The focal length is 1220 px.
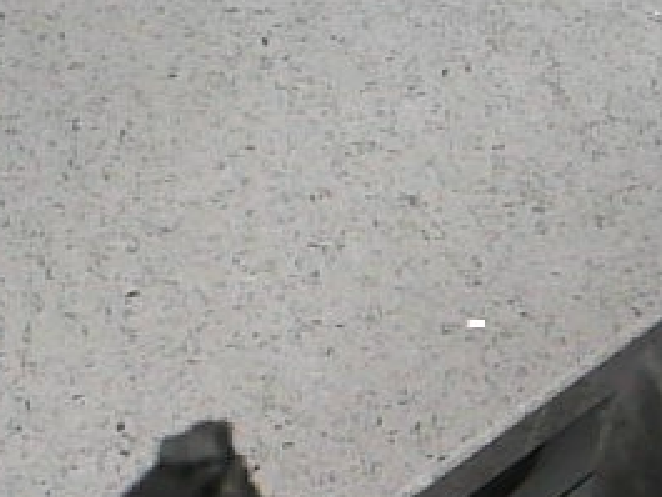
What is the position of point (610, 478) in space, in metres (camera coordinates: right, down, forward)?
(0.029, 0.024, 0.124)

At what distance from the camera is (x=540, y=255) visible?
0.371 meters

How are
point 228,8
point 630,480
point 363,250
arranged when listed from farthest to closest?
point 228,8 > point 363,250 > point 630,480

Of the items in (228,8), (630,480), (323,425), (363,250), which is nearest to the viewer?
(630,480)

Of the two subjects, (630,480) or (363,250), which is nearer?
(630,480)

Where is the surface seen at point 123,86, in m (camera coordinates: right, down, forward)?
(-0.068, -0.054, 0.413)

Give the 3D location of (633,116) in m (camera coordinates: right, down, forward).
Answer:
(0.099, -0.044, 0.395)

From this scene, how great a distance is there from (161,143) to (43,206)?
0.041m

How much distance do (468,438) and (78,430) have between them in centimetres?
10.9

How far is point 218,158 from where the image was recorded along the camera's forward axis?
396mm

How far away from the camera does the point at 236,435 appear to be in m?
0.347

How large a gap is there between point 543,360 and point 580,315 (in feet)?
0.062

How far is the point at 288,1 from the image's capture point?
429mm

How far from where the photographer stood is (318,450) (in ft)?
1.126

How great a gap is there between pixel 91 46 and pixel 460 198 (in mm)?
138

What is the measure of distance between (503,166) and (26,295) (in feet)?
0.495

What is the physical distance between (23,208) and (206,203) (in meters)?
0.056

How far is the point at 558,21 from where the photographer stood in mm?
417

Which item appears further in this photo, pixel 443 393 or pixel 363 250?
pixel 363 250

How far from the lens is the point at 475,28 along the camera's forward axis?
41.7cm

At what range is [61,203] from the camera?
0.390 m

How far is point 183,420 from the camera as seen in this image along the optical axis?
351mm
